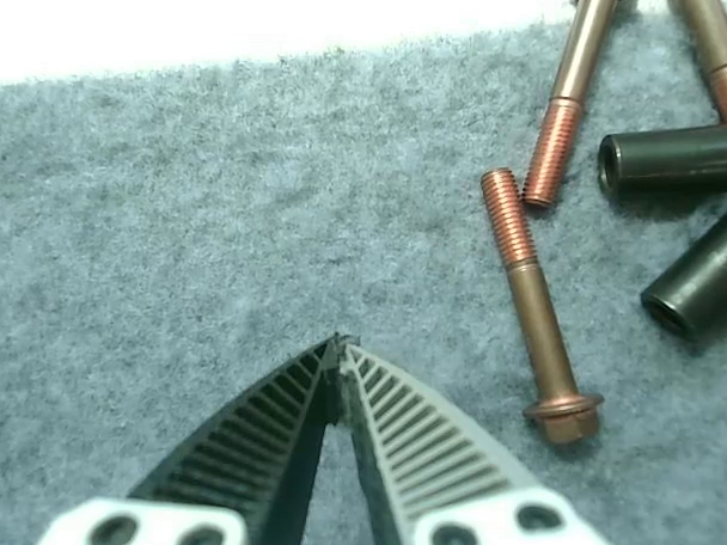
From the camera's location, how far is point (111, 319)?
0.17 m

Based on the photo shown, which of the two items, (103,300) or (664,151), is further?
(103,300)

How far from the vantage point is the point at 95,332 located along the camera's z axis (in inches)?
6.63

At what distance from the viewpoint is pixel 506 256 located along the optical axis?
0.488 ft

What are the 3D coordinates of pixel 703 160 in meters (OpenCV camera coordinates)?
(0.086, -0.028, 0.137)

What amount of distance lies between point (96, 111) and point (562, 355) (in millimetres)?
162

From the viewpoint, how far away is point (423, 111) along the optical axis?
0.16 m

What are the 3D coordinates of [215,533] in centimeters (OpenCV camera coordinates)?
(-1.9, 3.4, 7.1)

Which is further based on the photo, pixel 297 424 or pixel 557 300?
pixel 557 300

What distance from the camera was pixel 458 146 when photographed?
0.526 ft

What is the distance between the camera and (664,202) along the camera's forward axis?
0.494 ft

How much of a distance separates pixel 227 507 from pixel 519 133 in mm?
127

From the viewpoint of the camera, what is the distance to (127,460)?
0.16m

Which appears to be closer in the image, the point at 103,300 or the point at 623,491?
the point at 623,491

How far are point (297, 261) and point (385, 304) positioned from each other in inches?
1.17

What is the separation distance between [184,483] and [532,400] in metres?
0.10

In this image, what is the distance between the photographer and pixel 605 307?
5.90 inches

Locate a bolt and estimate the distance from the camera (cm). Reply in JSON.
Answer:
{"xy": [537, 302], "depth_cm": 14.4}
